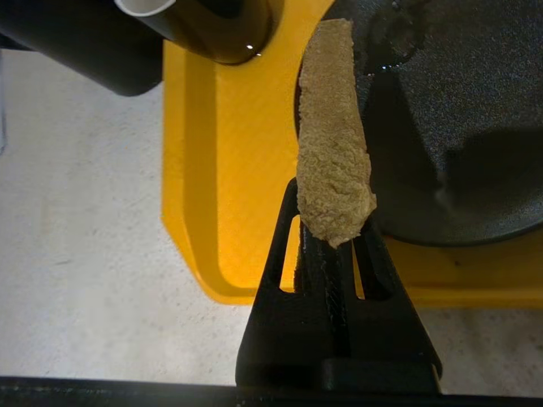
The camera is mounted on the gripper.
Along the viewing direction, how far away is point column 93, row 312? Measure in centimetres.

36.7 cm.

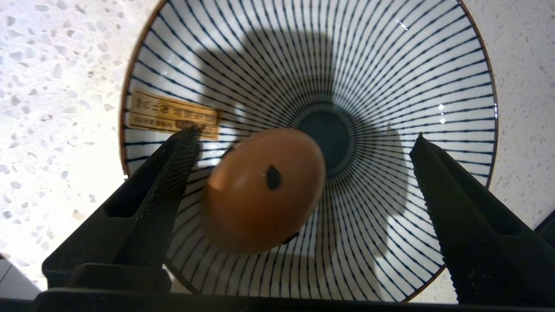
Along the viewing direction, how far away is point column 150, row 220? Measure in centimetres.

8.1 cm.

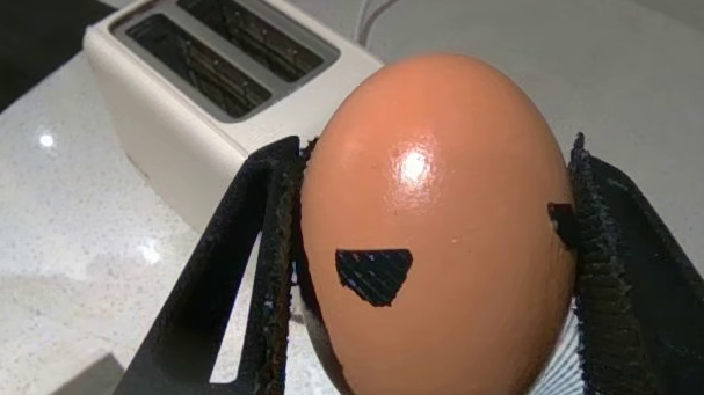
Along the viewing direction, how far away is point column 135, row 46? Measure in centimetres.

48.9 cm.

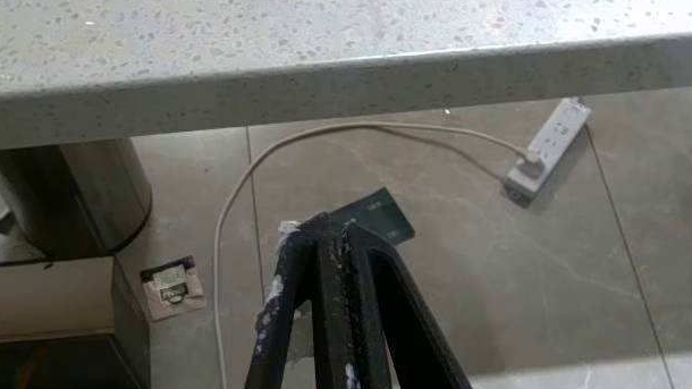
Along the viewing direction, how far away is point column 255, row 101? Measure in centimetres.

32.7 cm.

